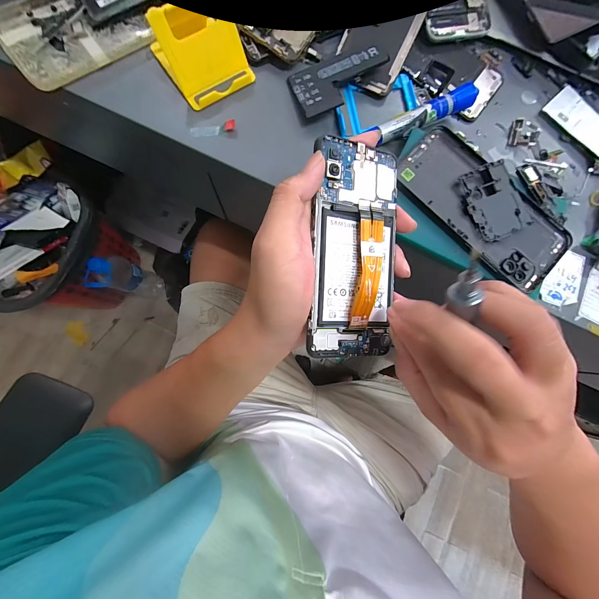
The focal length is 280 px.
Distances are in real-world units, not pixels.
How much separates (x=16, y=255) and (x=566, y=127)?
891 millimetres

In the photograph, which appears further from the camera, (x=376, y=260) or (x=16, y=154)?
(x=16, y=154)

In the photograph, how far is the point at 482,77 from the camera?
295mm

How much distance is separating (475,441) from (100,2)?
0.471m

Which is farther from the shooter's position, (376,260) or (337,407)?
(337,407)

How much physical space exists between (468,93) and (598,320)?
0.250 meters

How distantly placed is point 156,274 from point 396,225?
2.964ft

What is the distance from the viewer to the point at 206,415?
0.831 feet

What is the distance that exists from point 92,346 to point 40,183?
50.8cm

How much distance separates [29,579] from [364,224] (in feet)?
0.890

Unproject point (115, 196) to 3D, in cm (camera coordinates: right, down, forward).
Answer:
(-52.5, -29.3, 78.7)

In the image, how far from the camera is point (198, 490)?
223 mm

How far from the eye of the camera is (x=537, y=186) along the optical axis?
0.263 meters

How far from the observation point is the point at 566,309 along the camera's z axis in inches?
10.46

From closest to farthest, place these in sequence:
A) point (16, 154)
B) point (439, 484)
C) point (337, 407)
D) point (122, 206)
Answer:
point (337, 407) → point (16, 154) → point (122, 206) → point (439, 484)

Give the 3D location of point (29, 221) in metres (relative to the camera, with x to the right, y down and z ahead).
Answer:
(-0.551, -0.159, 0.563)

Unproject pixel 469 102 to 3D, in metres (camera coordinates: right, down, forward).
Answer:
(0.165, -0.191, 0.268)

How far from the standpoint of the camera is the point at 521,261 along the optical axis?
248 millimetres

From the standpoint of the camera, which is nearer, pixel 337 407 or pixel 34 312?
pixel 337 407

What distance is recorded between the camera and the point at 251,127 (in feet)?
0.899

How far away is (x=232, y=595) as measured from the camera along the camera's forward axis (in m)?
0.175

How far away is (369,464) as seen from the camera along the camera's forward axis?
442mm

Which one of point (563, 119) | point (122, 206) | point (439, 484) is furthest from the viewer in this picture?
point (439, 484)
